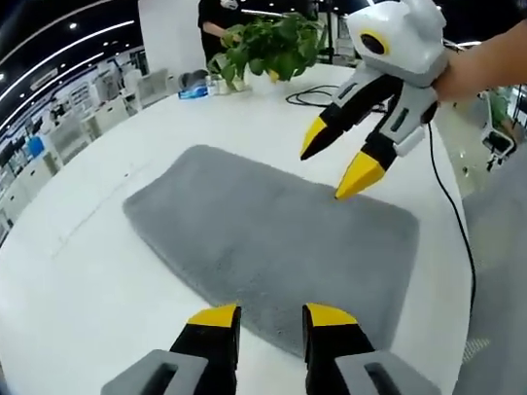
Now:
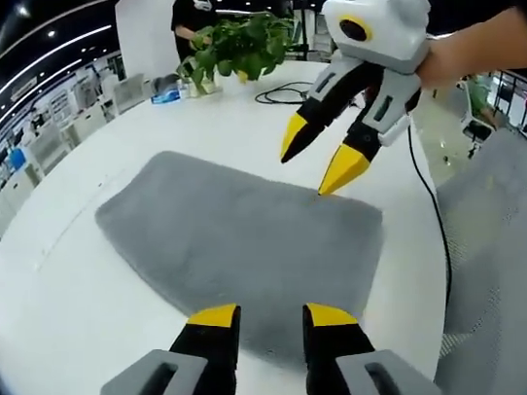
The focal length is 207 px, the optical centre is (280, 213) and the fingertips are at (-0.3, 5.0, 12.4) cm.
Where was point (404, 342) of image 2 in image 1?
[432, 347]
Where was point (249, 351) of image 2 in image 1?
[279, 346]
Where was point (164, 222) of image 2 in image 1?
[198, 215]
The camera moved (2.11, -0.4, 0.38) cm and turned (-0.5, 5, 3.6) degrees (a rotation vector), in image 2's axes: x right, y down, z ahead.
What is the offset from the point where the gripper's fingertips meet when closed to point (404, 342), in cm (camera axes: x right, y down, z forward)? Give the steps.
Match in image 1: (432, 347)
Lens distortion: too large to triangulate
Depth ≈ 13.4 cm
Right of the camera ≈ 11.4 cm
Down from the camera ≈ 11.8 cm
From the fingertips = (right, down, depth) - fingertips = (11.4, 11.8, 13.4) - (-0.3, 5.0, 12.4) = (11.7, 6.8, 1.0) cm
Between the fingers? no
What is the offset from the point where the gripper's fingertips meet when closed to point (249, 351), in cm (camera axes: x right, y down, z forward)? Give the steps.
Match in image 1: (279, 346)
Lens distortion: too large to triangulate
Depth ≈ 14.2 cm
Right of the camera ≈ -2.5 cm
Down from the camera ≈ 11.5 cm
From the fingertips = (right, down, depth) - fingertips = (-2.5, 11.5, 14.2) - (-0.3, 5.0, 12.4) = (-2.2, 6.5, 1.8) cm
Between the fingers? no
